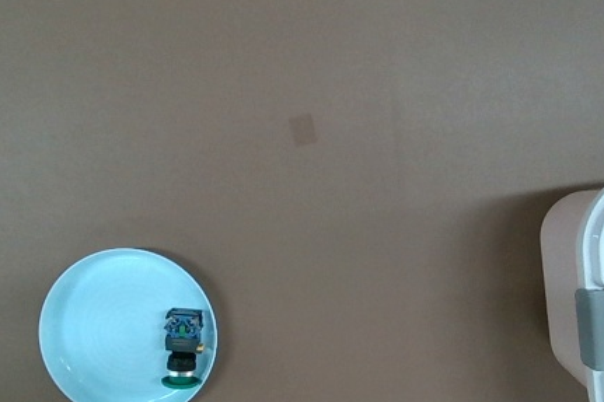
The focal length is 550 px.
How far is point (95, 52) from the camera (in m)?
0.55
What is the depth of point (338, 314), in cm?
57.6
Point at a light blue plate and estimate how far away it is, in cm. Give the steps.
Position in the image: (107, 308)
Opposite edges: (39, 334), (216, 334)
Size in the image = 216 - 39 = 177 px
True size ≈ 18.4 cm
Depth = focal length × true size / size in the image = 550 × 18.4 / 177 = 57.2 cm
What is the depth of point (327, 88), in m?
0.55
